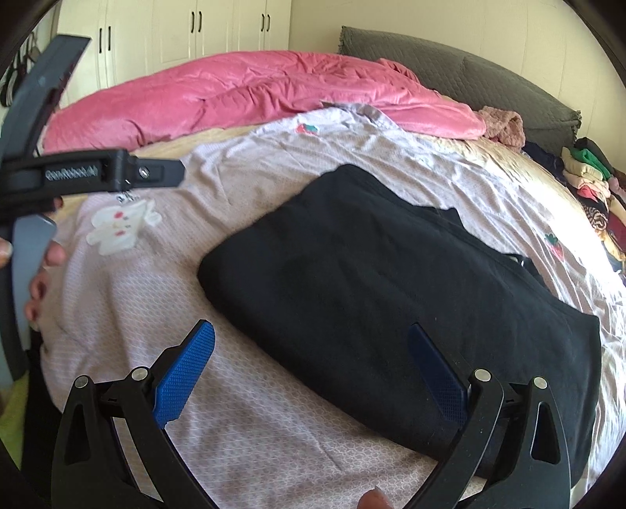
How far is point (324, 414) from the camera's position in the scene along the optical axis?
0.12 m

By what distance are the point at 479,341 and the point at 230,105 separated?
733 millimetres

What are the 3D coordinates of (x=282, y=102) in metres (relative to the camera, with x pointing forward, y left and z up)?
(0.592, 0.083, 0.448)

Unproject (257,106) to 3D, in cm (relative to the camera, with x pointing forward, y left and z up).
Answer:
(57.9, 15.2, 43.1)

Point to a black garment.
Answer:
(375, 297)

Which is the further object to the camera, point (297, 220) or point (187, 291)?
point (297, 220)

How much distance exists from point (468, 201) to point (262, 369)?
13.92 inches

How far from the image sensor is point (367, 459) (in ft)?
0.32

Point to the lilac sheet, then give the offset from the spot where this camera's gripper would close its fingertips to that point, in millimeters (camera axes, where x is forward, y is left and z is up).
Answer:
[243,422], offset (-20, 40, -57)

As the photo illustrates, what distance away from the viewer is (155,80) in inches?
16.65

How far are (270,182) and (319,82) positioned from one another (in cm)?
55.6

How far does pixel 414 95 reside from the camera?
65.8 centimetres

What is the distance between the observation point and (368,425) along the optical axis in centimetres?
10.8

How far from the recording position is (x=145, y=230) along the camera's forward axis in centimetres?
20.3

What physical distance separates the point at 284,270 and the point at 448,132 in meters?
0.87

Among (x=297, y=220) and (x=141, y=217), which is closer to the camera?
(x=297, y=220)

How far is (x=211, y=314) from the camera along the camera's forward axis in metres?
0.15

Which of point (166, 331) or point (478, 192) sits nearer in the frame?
point (166, 331)

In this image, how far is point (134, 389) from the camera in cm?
5.3
